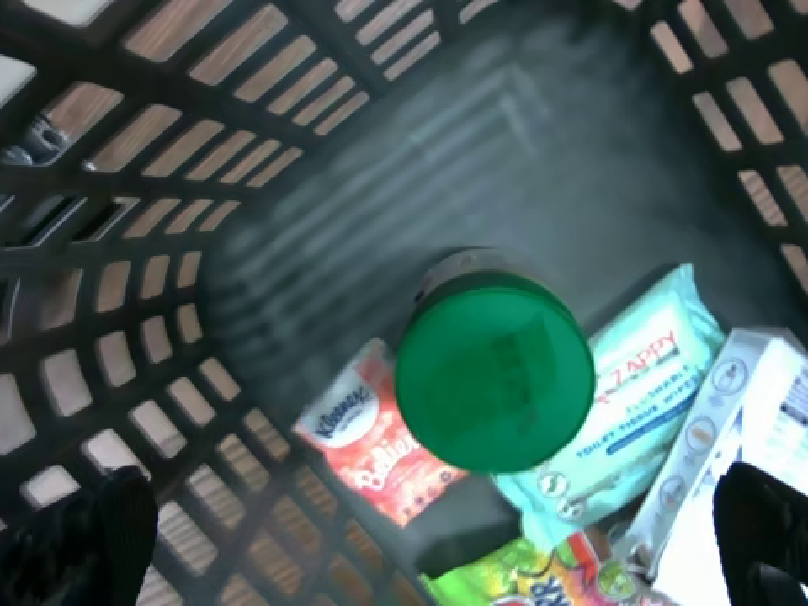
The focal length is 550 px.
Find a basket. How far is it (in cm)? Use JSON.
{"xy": [152, 253], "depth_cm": 21.2}
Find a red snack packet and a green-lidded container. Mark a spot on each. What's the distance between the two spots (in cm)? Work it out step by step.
Red snack packet: at (361, 445), depth ≈ 24.2 cm
Green-lidded container: at (497, 379), depth ≈ 17.2 cm
Difference in the image plane ≈ 6.5 cm
Depth difference = 24.2 − 17.2 = 7.0 cm
Distance = √(difference in the image plane² + depth difference²) = √(6.5² + 7.0²) = 9.6 cm
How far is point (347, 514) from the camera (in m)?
0.274
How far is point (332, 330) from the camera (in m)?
0.265
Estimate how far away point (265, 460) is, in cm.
25.1
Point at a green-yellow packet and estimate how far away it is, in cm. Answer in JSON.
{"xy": [546, 578], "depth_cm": 25.7}
